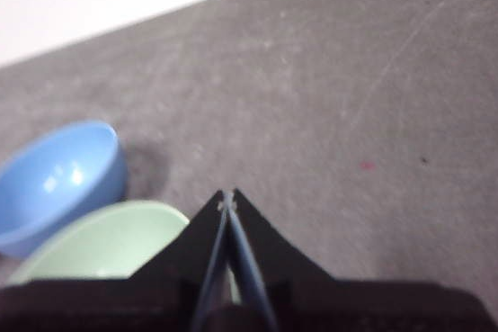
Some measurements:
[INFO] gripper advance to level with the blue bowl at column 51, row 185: 23.6cm
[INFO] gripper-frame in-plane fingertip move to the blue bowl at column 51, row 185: 17.3cm left, 13.1cm down
